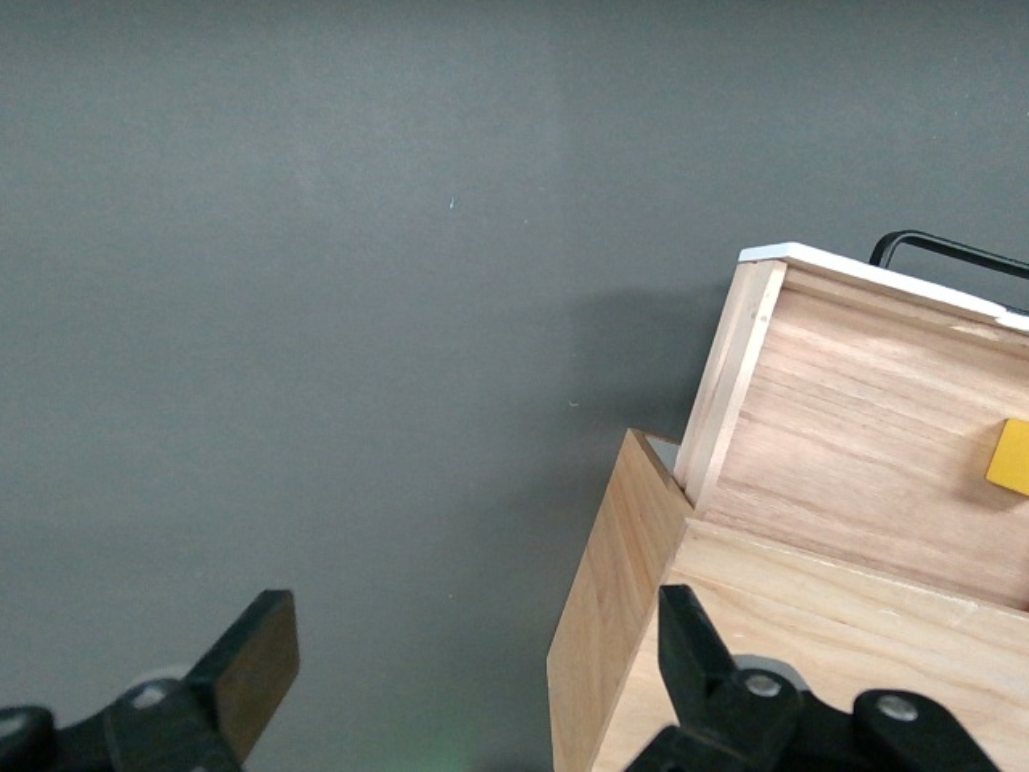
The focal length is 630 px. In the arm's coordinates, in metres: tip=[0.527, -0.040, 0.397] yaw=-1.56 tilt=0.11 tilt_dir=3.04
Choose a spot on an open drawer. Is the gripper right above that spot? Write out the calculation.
Open drawer: pixel (869, 436)
Spot straight below the gripper: (513, 371)
Gap right in the image ≈ 0.259 m
Gap up in the image ≈ -0.032 m
Image right, in the arm's axes = (cos(yaw), sin(yaw)) = (cos(-1.56), sin(-1.56)) = (0.011, -1.000)
Image up, in the arm's axes = (-sin(yaw), cos(yaw)) = (1.000, 0.011)
Move = gap right × image right + gap up × image up = 0.259 × (0.011, -1.000) + (-0.032) × (1.000, 0.011) = (-0.029, -0.259) m
New position = tip + move = (0.527, -0.040) + (-0.029, -0.259) = (0.498, -0.299) m
Length of the move = √((-0.029)² + (-0.259)²) = 0.261 m
Lined up (within 0.02 m)? 0.261 ≥ 0.02, so no
